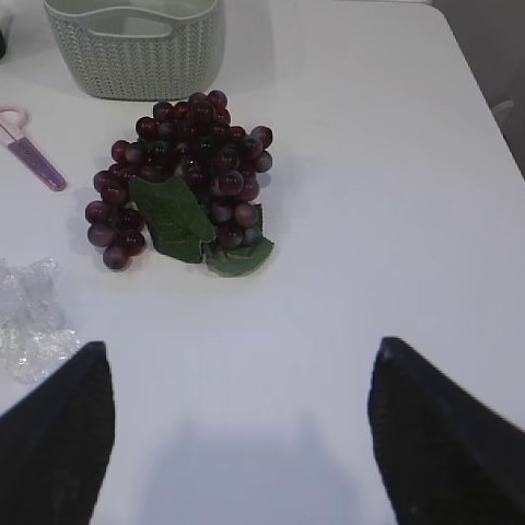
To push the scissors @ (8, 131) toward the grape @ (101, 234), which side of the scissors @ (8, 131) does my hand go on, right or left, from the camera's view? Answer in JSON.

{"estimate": "left"}

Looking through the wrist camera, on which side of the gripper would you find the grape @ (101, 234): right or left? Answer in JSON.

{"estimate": "left"}

